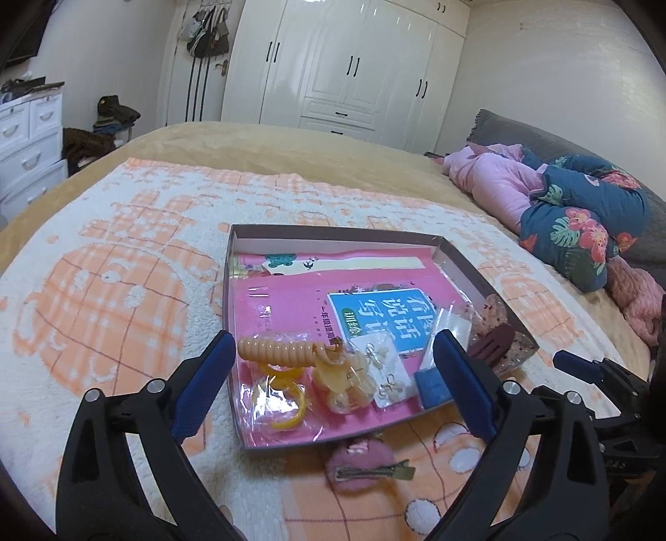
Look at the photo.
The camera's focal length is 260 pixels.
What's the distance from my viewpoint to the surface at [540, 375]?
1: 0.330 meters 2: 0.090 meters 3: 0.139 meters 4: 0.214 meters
4
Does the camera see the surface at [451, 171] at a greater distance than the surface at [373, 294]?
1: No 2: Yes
2
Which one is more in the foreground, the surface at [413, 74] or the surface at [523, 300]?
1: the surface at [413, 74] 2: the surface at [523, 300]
2
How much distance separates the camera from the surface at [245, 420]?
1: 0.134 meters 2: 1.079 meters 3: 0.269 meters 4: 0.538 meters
1
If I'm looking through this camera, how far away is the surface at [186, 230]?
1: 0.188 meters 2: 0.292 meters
2
